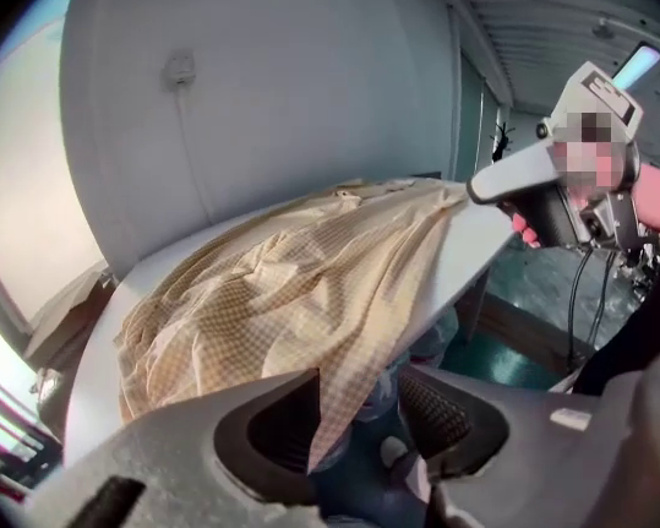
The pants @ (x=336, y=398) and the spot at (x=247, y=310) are 4.7 in apart.
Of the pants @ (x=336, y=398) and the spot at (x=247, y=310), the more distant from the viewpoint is the spot at (x=247, y=310).
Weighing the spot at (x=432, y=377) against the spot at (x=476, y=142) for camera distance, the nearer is the spot at (x=432, y=377).
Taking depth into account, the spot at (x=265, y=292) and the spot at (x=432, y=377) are 6.8 in apart.
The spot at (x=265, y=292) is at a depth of 7.6 in.
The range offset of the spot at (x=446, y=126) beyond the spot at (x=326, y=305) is 40.1 in.
